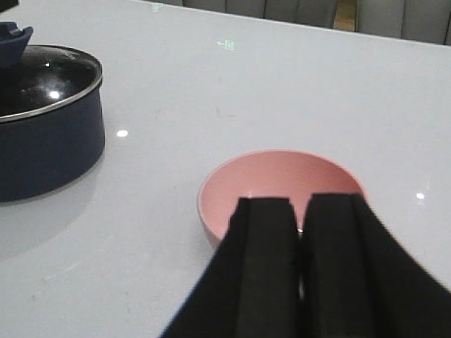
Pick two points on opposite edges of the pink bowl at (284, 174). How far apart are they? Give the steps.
Real span ≈ 13.2 cm
Edge pixels: (198, 206), (352, 175)
Span in pixels = √((352 − 198)² + (206 − 175)²) = 157 px
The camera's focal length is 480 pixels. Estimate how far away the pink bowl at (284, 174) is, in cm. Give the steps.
Depth = focal length × real span ÷ span in pixels = 480 × 13.2 ÷ 157 = 40.4 cm
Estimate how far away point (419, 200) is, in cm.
48.6
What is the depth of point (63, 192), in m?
0.47
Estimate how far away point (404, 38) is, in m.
1.32
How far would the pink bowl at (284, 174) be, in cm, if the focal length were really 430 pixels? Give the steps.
Depth = focal length × real span ÷ span in pixels = 430 × 13.2 ÷ 157 = 36.2 cm
